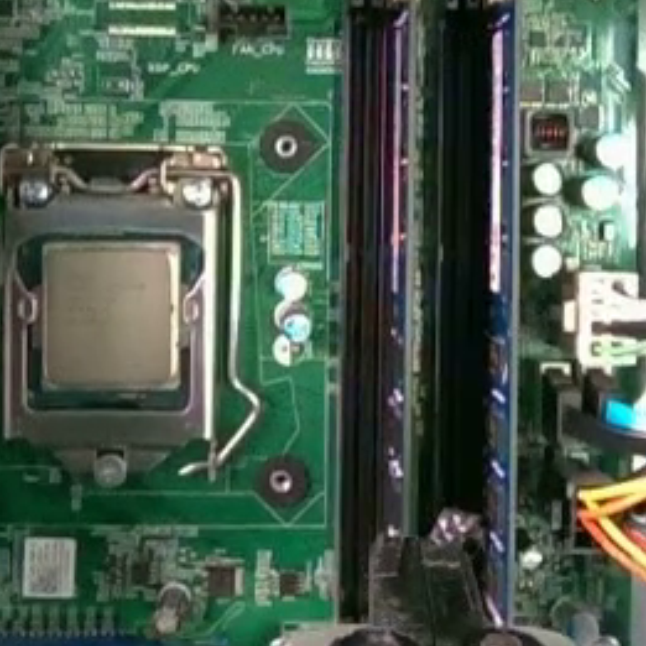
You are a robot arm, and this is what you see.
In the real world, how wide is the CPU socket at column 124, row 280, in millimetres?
approximately 49 millimetres
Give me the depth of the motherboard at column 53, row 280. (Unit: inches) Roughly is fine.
approximately 8 inches
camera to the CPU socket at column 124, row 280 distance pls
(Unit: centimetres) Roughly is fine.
approximately 21 centimetres
